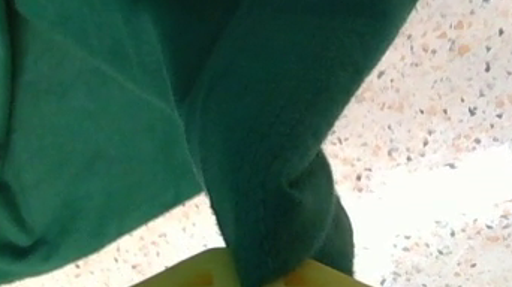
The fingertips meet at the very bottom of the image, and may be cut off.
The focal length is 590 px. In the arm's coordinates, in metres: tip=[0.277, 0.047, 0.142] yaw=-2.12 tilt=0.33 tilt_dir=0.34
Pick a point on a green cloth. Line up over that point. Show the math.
Green cloth: pixel (279, 192)
Where the gripper would land: (341, 73)
Offset right in the image ≈ 0.004 m
Offset up in the image ≈ 0.016 m, ignoring height (the point only appears below the landing spot because of the viewpoint)
Image right, in the arm's axes = (cos(yaw), sin(yaw)) = (cos(-2.12), sin(-2.12)) = (-0.522, -0.853)
Image up, in the arm's axes = (-sin(yaw), cos(yaw)) = (0.853, -0.522)
Move = offset right × image right + offset up × image up = 0.004 × (-0.522, -0.853) + 0.016 × (0.853, -0.522) = (0.012, -0.012) m
Goal = tip + move = (0.277, 0.047) + (0.012, -0.012) = (0.289, 0.035) m
Distance to move = √(0.012² + (-0.012)²) = 0.017 m
Lined up to begin with (within 0.02 m)? 0.017 < 0.02, so yes
